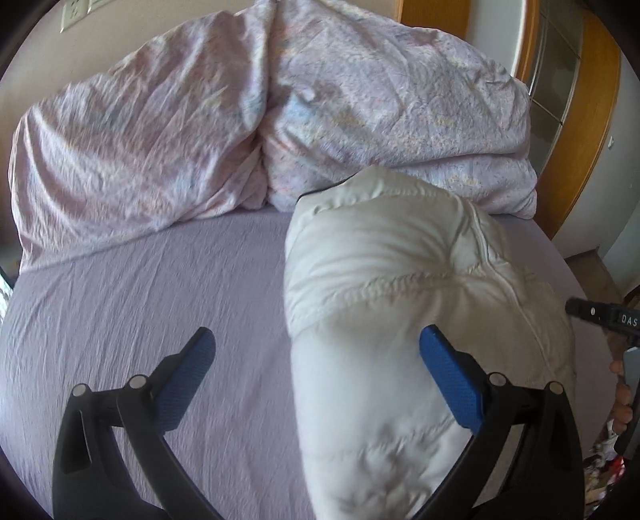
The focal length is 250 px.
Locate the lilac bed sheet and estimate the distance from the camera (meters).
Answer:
(152, 280), 0.243 meters

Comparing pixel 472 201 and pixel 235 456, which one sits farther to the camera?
pixel 472 201

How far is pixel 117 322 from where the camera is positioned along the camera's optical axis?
200 mm

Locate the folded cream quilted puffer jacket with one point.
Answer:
[404, 320]

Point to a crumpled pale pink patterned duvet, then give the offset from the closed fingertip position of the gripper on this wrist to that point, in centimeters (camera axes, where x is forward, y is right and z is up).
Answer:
(280,132), offset (15.5, -4.9, 20.1)

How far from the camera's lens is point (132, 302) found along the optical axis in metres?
0.22

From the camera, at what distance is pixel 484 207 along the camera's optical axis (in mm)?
367

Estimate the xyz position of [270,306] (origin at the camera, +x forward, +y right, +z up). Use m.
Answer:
(0.241, -0.049, -0.045)

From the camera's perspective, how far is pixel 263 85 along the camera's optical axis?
0.25 meters

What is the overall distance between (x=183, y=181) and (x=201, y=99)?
11.1 centimetres

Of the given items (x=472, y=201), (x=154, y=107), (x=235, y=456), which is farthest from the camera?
(x=472, y=201)

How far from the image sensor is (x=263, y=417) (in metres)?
0.17

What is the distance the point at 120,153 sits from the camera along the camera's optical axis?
0.21 m

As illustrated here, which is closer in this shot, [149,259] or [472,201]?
[149,259]

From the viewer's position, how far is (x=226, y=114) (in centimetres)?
25.7

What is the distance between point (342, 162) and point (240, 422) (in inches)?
12.62

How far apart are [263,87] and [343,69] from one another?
108mm

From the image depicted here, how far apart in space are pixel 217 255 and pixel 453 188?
0.36 meters

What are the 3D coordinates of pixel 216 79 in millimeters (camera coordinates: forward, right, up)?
(232, -131, 232)

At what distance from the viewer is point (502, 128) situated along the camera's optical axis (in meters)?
0.31
